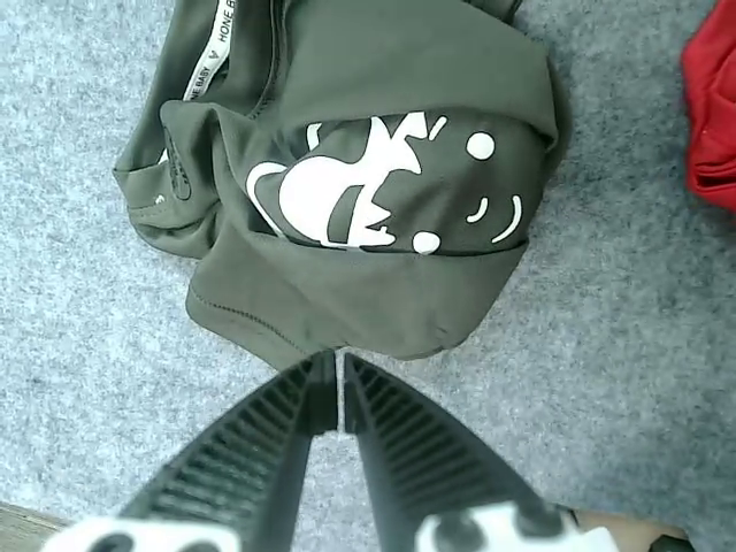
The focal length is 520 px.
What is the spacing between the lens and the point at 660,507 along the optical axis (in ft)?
0.79

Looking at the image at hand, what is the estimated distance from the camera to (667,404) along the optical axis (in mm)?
235

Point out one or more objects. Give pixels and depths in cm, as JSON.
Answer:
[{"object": "rumpled olive-green shirt", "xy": [380, 81], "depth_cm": 19.6}]

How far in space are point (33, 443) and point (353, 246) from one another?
224mm

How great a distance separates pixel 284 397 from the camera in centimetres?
11.2

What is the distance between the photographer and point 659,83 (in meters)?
0.22

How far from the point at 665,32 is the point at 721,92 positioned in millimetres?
36

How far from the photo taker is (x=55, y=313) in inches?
10.96

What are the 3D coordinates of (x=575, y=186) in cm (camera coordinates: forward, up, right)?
(22.8, 3.9, 9.2)

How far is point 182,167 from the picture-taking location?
22.3 cm

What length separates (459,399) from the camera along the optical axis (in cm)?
25.0

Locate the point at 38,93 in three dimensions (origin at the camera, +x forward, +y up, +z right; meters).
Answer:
(0.262, 0.092, -0.165)

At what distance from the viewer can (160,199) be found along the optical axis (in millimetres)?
243

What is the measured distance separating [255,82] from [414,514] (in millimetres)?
206

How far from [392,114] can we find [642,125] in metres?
0.11

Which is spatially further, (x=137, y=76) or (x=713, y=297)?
(x=137, y=76)

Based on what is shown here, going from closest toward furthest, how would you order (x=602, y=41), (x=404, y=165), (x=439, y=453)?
(x=439, y=453) < (x=404, y=165) < (x=602, y=41)

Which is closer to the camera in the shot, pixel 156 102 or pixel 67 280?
pixel 156 102
